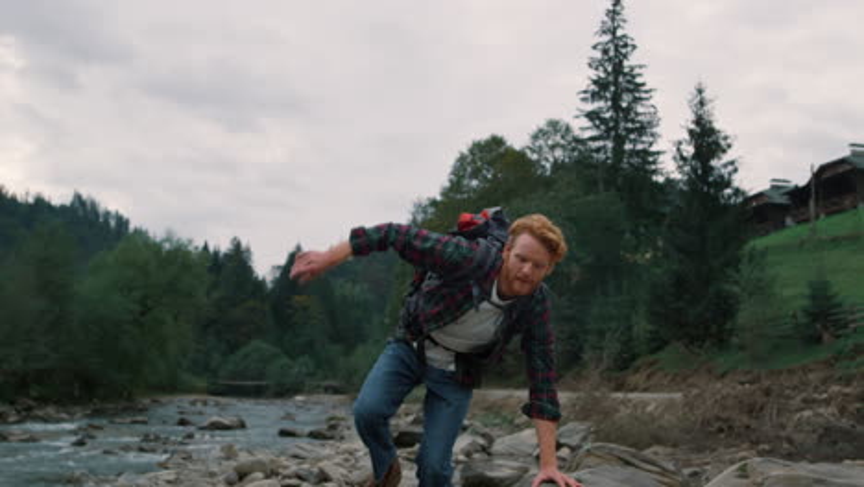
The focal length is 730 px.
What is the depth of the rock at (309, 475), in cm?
864.8
